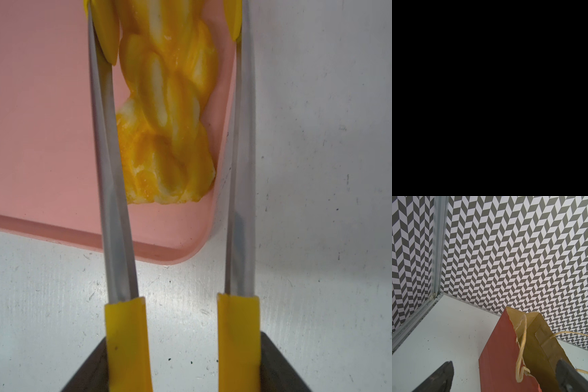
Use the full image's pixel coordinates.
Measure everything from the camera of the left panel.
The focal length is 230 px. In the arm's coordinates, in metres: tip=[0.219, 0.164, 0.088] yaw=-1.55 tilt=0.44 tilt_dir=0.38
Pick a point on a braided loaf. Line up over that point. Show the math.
Braided loaf: at (168, 116)
Going straight down, the gripper lands at: (188, 278)
Offset right in the image ≈ -0.011 m
Offset up in the image ≈ 0.099 m
Image right, in the arm's axes = (cos(yaw), sin(yaw)) = (cos(-1.55), sin(-1.55)) = (0.021, -1.000)
Image up, in the arm's axes = (-sin(yaw), cos(yaw)) = (1.000, 0.021)
Move = offset right · image right + offset up · image up = -0.011 · (0.021, -1.000) + 0.099 · (1.000, 0.021) = (0.099, 0.013) m
Goal = tip + move = (0.219, 0.164) + (0.099, 0.013) = (0.318, 0.177) m
Length of the move = √(0.099² + 0.013²) = 0.100 m
Already lined up (within 0.02 m)? 0.100 ≥ 0.02, so no
